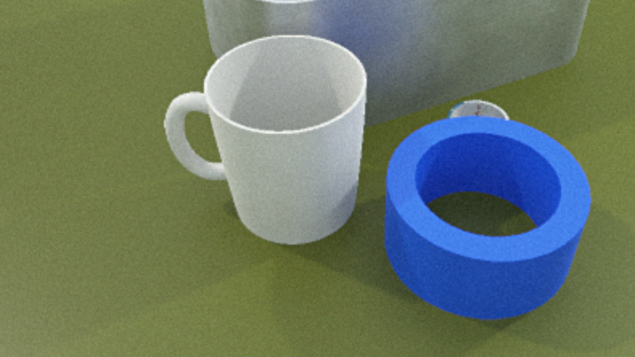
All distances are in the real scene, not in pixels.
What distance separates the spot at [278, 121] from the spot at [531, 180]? 155 millimetres
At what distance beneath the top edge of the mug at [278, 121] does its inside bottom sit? 86 millimetres
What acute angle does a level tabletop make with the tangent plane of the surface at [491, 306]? 90 degrees
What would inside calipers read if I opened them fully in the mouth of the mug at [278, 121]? 81 millimetres
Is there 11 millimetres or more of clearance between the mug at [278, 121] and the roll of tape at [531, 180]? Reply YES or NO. YES
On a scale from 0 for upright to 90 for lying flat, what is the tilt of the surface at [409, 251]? 0 degrees
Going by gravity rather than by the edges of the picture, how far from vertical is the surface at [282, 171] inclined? 3 degrees
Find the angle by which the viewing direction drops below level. 45 degrees
